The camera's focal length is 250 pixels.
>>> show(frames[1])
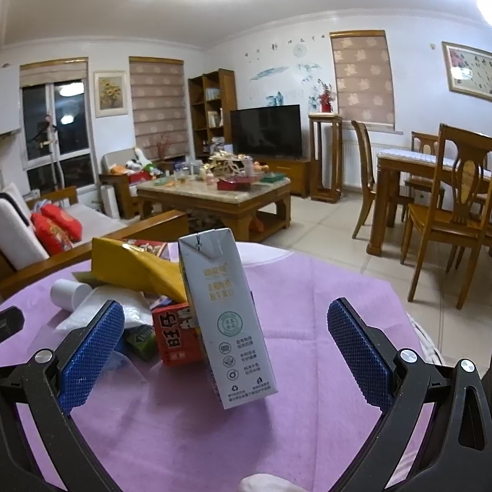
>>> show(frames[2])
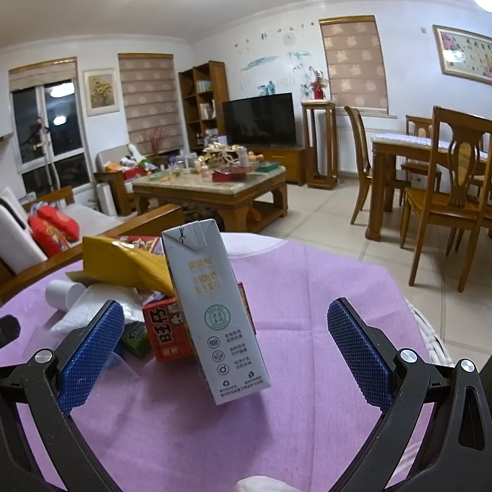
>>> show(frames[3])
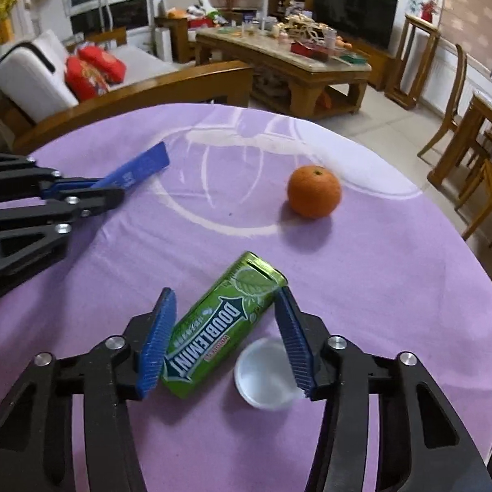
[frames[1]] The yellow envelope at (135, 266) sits 10 inches from the camera.
